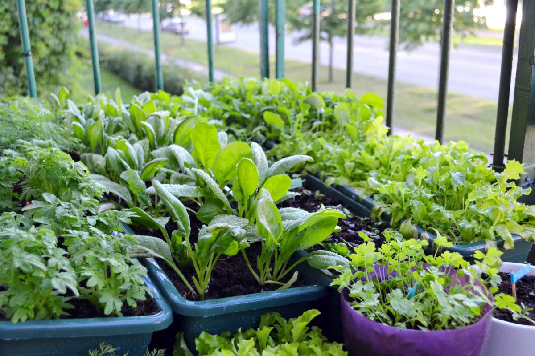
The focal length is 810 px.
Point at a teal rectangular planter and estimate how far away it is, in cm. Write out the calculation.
Pixel: (461, 249)
Endpoints: (334, 187), (525, 259)
Size in pixels = sqrt((525 - 334)^2 + (259 - 187)^2) = 204 px
Physical size ≈ 27.0 cm
Distance = focal length * physical size / size in pixels = 810 * 27.0 / 204 = 107.2 cm
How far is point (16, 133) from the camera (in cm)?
125.2
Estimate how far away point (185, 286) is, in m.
1.015
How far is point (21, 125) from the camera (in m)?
1.278
